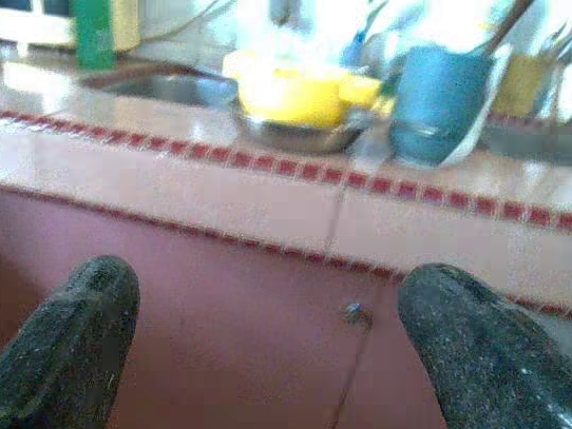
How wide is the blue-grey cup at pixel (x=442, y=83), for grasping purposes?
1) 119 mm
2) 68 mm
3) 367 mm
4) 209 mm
2) 68 mm
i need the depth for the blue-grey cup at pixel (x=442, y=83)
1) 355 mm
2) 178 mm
1) 355 mm
